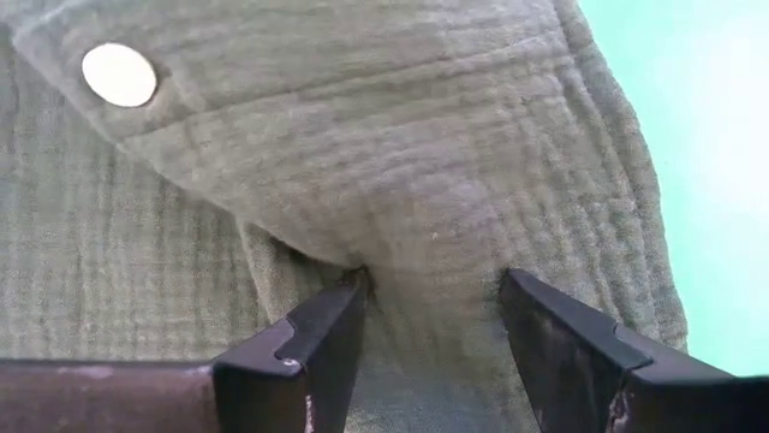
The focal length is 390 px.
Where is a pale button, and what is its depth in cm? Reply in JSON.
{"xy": [118, 73], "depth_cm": 10.2}
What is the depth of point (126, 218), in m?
0.112
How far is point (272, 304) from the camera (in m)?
0.107
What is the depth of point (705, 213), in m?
0.112
